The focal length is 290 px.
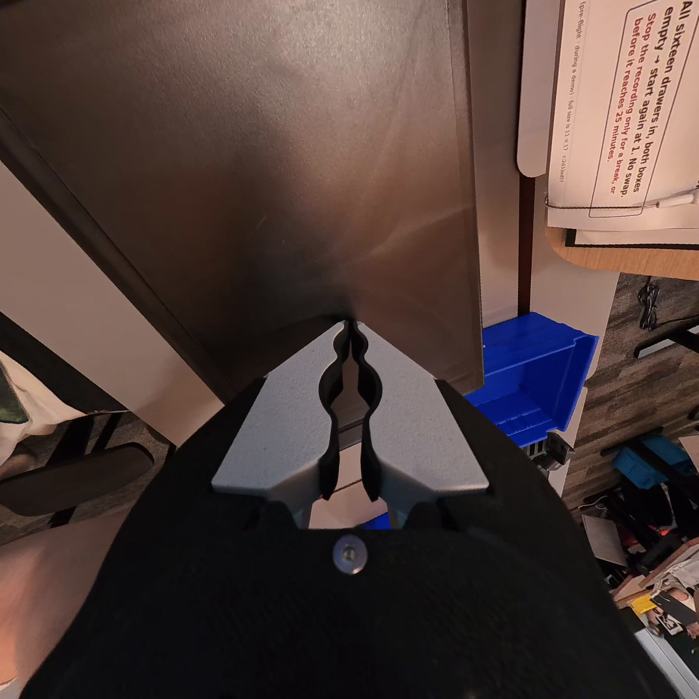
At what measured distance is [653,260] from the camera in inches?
10.09

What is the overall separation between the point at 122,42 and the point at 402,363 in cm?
12.6

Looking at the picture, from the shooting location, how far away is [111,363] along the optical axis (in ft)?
1.173

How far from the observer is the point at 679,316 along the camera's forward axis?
176.8 cm

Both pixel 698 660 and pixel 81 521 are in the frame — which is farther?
pixel 698 660

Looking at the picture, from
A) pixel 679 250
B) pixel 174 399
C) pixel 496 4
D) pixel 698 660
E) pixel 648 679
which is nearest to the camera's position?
pixel 648 679

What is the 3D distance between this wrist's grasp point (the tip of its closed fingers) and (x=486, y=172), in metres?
0.308

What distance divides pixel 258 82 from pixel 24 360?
0.493 meters

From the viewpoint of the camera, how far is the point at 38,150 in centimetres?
9.2

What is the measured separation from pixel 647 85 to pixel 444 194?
19.6 centimetres

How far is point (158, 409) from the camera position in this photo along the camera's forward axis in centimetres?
41.1

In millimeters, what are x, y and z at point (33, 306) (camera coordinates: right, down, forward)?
(-328, -44, 304)

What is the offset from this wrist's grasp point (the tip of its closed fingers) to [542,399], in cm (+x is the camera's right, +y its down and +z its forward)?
(35.1, 10.5, 37.9)

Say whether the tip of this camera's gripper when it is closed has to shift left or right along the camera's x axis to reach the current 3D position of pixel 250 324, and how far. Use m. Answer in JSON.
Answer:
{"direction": "left", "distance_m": 0.048}

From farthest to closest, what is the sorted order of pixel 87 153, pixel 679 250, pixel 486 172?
pixel 486 172 > pixel 679 250 > pixel 87 153

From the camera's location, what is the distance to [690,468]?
8.043ft

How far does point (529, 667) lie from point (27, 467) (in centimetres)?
76.9

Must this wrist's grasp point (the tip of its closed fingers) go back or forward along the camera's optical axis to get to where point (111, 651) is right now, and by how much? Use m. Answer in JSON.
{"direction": "back", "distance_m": 0.113}

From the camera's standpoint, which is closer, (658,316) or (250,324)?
(250,324)

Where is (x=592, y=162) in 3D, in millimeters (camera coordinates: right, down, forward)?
(190, -146, 229)

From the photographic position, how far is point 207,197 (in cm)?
10.9

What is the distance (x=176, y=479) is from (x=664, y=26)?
13.25 inches

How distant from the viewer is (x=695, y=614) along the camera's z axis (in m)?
2.520

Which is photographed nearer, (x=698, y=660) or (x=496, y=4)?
(x=496, y=4)

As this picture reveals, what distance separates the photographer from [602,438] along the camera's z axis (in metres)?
2.477

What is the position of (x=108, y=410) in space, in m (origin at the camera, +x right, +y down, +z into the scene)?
(-0.400, 0.101, 0.486)

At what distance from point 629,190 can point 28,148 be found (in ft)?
1.159
